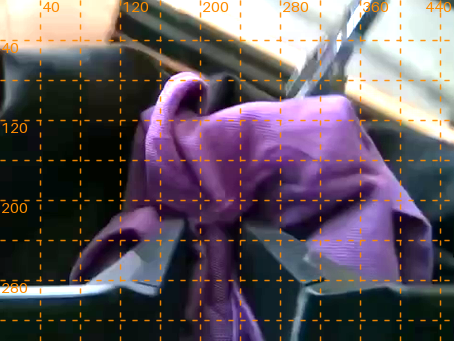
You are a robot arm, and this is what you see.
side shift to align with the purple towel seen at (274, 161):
0.017 m right
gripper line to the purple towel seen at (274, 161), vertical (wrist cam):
0.025 m up
